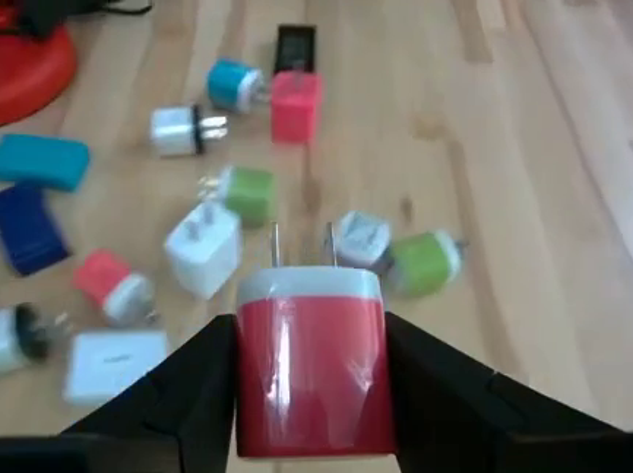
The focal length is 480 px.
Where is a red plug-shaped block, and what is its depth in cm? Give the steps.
Position in the image: (296, 89)
Edges: (296, 70), (296, 142)
Size in pixels = 142 - 70 = 72 px
Physical size ≈ 5.0 cm
Depth = focal length * physical size / size in pixels = 480 * 5.0 / 72 = 33.3 cm
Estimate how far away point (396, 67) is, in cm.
40.7
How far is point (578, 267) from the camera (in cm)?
30.7
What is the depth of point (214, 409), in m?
0.078
